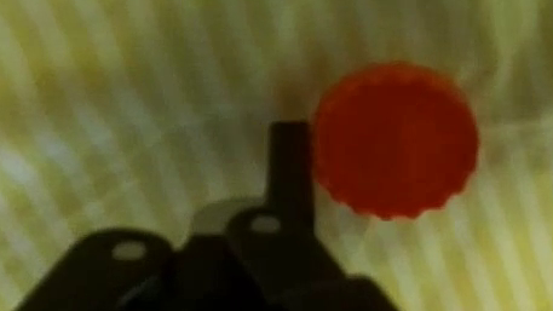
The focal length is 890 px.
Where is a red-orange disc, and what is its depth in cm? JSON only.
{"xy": [396, 133], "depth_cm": 16.1}
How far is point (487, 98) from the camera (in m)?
0.169
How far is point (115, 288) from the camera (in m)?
0.108
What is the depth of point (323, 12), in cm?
15.6
